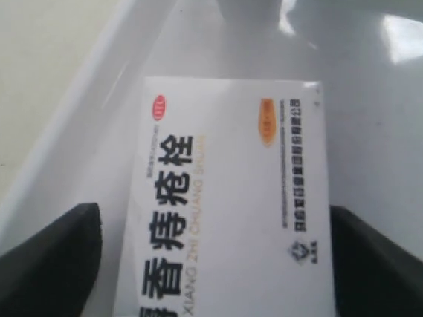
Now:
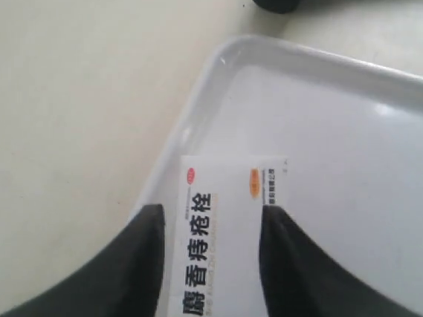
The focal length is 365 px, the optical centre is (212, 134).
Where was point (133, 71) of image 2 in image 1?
out of view
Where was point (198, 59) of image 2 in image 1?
out of view
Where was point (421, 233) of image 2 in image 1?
out of view
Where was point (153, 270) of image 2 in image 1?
on the gripper
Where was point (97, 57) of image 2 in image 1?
out of view
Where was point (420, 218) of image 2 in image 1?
out of view
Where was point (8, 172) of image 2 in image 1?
out of view
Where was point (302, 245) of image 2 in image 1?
on the gripper
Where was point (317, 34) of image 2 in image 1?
out of view
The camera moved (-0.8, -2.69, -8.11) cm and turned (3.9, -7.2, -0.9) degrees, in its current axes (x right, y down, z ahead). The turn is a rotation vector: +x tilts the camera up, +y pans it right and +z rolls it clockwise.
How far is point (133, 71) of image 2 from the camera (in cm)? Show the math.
Match in image 1: out of view, so can't triangulate
Estimated depth ≈ 27.5 cm
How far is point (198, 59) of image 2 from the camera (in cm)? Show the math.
Match in image 1: out of view, so can't triangulate
Estimated depth ≈ 27.0 cm
